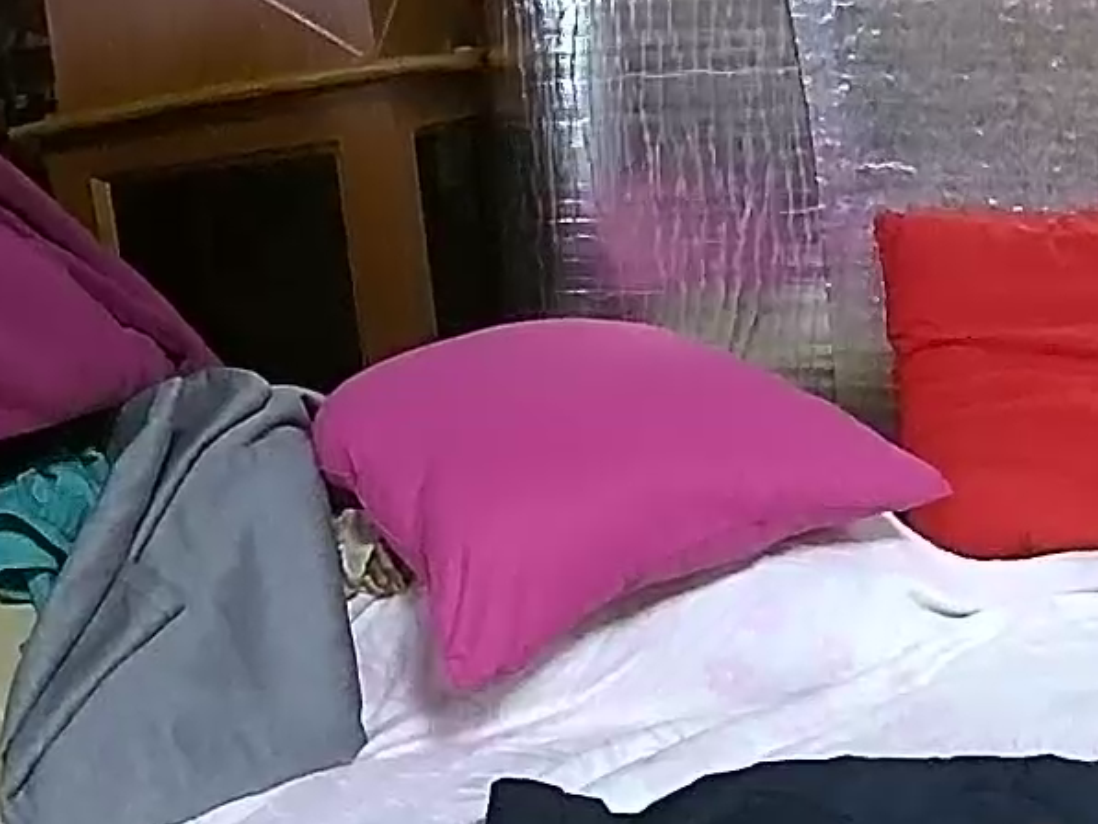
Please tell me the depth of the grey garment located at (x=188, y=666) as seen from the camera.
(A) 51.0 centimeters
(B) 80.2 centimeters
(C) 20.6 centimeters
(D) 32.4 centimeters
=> B
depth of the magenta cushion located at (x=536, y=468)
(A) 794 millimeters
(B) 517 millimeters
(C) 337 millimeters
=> A
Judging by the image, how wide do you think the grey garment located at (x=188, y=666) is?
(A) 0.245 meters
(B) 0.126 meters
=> A
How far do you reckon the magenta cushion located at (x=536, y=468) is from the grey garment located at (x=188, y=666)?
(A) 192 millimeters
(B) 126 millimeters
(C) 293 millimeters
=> C
